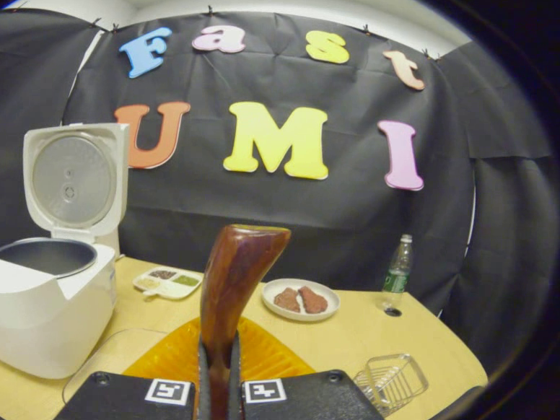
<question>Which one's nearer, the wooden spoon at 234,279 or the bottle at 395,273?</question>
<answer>wooden spoon</answer>
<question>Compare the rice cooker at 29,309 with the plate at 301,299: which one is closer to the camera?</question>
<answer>rice cooker</answer>
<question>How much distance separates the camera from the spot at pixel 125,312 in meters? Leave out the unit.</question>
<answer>0.33</answer>
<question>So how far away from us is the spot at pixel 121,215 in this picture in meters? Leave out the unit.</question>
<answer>0.31</answer>
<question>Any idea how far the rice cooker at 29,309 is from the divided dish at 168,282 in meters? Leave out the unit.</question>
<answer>0.45</answer>
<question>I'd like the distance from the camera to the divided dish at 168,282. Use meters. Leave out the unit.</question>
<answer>0.50</answer>
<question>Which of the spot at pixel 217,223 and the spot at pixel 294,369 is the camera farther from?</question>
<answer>spot at pixel 217,223</answer>
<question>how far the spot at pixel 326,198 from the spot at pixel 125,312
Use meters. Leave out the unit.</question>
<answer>0.68</answer>
